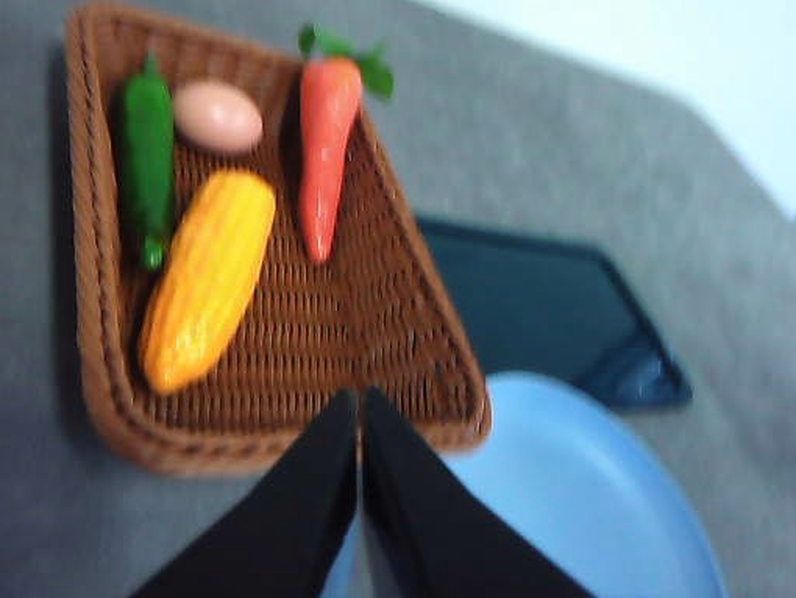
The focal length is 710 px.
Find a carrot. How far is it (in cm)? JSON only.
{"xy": [328, 149], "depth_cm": 44.9}
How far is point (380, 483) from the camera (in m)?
0.093
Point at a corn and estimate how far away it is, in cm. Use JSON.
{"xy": [205, 277], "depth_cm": 33.0}
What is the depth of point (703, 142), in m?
1.064
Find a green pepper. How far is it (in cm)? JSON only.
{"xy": [147, 160], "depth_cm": 38.8}
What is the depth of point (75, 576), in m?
0.276
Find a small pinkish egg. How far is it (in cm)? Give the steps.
Pixel: (219, 116)
Endpoints: (175, 117), (261, 117)
Size in pixels = 261 - 175 = 86 px
True size ~ 5.3 cm
Distance from the camera = focal length * true size / size in pixels = 710 * 5.3 / 86 = 43.8 cm
